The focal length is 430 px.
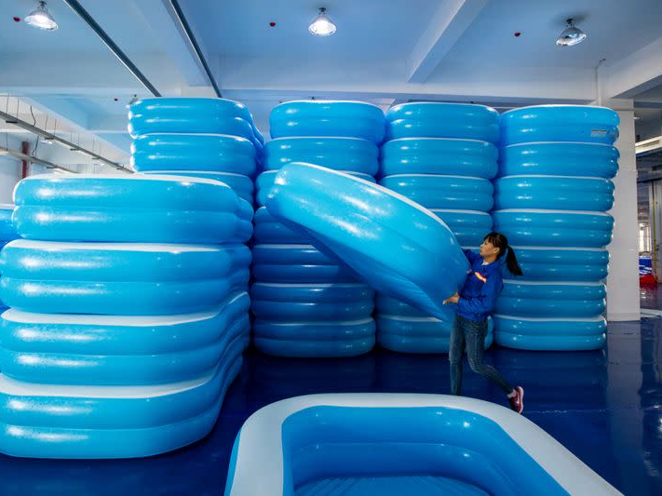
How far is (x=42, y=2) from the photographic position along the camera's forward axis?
14.6 feet

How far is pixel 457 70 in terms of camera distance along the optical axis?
5815mm

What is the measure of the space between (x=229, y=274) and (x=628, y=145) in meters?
5.93

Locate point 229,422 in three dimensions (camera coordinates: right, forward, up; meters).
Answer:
(-0.52, 2.17, -0.90)

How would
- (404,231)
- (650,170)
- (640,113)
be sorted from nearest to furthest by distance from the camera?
(404,231)
(640,113)
(650,170)

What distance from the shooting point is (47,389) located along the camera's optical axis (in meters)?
1.75

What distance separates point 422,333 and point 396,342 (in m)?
0.23

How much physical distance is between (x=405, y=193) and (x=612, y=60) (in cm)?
435

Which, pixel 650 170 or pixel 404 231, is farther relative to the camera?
pixel 650 170

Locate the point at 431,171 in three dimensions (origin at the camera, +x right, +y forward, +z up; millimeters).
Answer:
(837, 3577, 637)

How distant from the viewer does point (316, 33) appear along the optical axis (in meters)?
4.51

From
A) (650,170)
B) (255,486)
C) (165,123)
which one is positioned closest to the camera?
(255,486)

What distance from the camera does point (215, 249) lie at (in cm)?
199

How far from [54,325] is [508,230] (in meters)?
3.47

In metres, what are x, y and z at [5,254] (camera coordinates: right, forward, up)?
(-1.40, 1.81, -0.03)

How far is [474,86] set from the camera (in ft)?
19.3

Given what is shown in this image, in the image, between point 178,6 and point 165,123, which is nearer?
point 165,123

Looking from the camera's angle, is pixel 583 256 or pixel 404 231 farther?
pixel 583 256

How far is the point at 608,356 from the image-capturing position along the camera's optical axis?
367cm

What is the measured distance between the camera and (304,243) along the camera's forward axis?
3.44m

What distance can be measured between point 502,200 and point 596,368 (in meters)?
1.56

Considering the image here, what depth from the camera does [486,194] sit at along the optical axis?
3.71 metres

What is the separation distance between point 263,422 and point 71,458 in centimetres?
97
